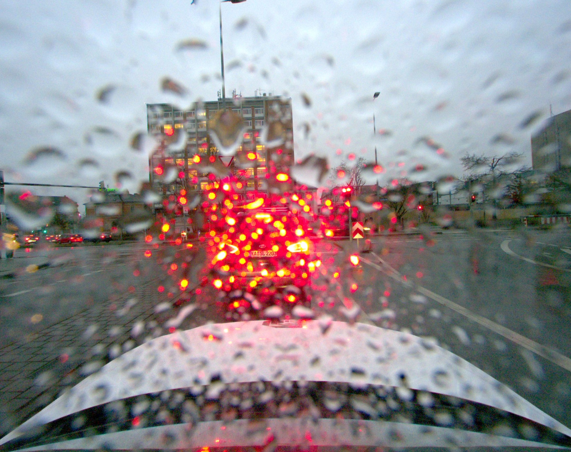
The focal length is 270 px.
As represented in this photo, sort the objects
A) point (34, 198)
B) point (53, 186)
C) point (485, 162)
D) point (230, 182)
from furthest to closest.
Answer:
point (34, 198) → point (485, 162) → point (53, 186) → point (230, 182)

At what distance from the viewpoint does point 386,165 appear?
1204cm

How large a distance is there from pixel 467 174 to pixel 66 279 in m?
54.6

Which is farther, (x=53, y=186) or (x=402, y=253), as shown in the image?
(x=53, y=186)

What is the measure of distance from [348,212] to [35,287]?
11380mm

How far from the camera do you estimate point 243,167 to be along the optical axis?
12753mm

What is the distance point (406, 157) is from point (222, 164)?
329 inches

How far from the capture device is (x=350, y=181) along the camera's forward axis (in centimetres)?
1552

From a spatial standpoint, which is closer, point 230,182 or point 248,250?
point 248,250

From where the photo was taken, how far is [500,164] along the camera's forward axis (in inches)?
1798

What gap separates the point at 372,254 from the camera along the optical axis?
12164mm

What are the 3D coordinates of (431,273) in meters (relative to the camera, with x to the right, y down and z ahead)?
(3.94, 1.27, 7.29)

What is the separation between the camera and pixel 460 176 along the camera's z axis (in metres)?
46.8

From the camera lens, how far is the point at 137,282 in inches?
268

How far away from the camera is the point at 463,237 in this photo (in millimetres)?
15907

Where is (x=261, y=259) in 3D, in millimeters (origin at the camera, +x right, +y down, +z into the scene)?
(-441, 589, 4821)

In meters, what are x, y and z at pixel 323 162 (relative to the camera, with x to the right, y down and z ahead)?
(2.25, -3.67, 15.52)

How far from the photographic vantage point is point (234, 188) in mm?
12803

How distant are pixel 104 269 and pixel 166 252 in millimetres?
34784

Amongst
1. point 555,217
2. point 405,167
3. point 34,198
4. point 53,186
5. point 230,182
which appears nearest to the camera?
point 405,167

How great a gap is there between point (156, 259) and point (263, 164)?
20433 millimetres

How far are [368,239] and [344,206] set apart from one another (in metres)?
1.87

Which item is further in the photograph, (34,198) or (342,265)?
(34,198)
